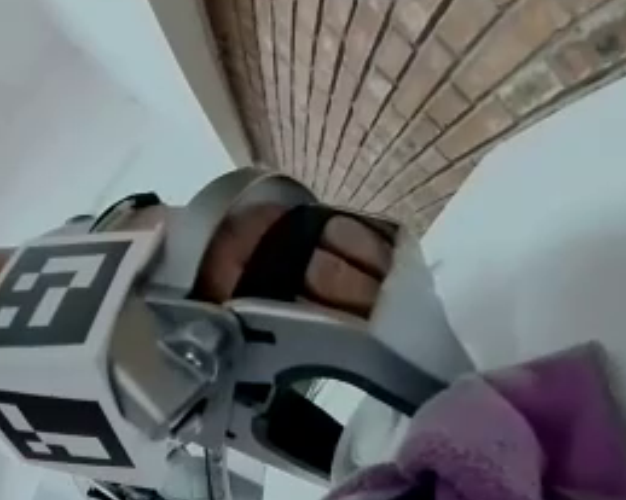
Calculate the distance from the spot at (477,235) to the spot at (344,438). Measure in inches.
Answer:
About 9.5 in.
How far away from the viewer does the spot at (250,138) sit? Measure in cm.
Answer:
About 190.6 cm.
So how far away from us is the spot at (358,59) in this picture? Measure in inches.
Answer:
About 25.3 in.
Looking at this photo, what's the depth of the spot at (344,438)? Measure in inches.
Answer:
About 6.8 in.
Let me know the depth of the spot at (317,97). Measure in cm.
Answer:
About 91.3 cm.
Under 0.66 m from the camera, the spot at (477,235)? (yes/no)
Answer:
Yes.
